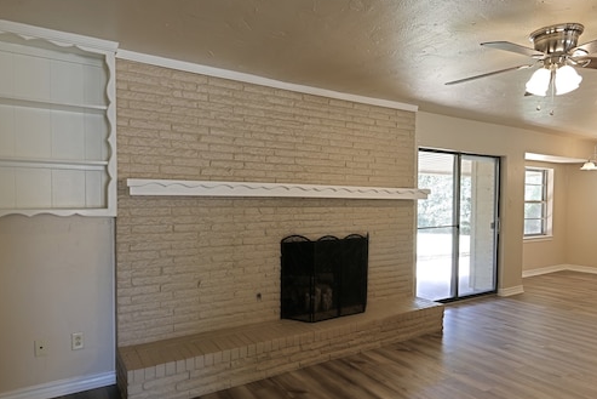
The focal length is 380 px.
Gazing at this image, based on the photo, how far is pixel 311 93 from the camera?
376cm

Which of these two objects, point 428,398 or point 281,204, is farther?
point 281,204

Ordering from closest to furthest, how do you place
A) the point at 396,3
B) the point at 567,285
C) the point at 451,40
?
1. the point at 396,3
2. the point at 451,40
3. the point at 567,285

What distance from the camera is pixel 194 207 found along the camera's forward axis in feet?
10.3

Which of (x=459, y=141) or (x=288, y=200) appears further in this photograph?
(x=459, y=141)

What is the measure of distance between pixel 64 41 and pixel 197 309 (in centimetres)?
214

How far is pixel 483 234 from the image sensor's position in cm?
554

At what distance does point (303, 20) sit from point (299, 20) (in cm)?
2

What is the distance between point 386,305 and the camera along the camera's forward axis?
403 centimetres

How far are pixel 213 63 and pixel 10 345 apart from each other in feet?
8.06

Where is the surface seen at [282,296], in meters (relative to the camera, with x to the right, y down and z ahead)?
(-0.15, 0.91, 3.56)

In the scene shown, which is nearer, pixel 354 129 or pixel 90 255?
pixel 90 255

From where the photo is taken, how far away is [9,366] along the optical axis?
8.27 ft

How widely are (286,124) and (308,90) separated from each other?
0.42 metres

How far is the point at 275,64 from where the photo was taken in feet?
10.1

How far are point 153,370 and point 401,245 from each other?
2.96 metres

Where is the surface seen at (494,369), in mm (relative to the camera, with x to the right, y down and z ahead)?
(1638, 1417, 3130)

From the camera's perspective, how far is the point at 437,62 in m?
2.96

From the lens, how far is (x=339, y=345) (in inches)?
132

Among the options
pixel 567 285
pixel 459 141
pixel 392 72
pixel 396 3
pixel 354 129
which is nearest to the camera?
pixel 396 3

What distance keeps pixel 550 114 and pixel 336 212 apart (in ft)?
10.0

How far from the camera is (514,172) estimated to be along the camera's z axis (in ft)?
18.5

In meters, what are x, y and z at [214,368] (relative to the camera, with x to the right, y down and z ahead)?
(-0.61, 1.23, 2.76)
